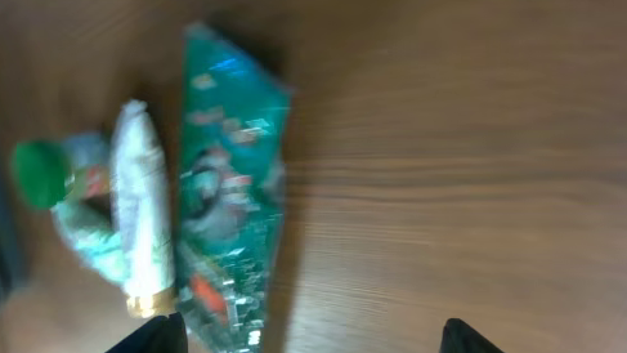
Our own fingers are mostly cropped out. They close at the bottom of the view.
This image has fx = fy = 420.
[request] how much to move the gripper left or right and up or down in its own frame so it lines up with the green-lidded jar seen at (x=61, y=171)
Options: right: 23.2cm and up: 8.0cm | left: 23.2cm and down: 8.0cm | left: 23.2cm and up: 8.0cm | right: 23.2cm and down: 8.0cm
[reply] left: 23.2cm and down: 8.0cm
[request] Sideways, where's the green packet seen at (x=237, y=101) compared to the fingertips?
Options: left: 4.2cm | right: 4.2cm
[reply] left: 4.2cm
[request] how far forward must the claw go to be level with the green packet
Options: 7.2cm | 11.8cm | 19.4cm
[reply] 19.4cm
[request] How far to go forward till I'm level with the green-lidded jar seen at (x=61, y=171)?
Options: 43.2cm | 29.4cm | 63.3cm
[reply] 29.4cm
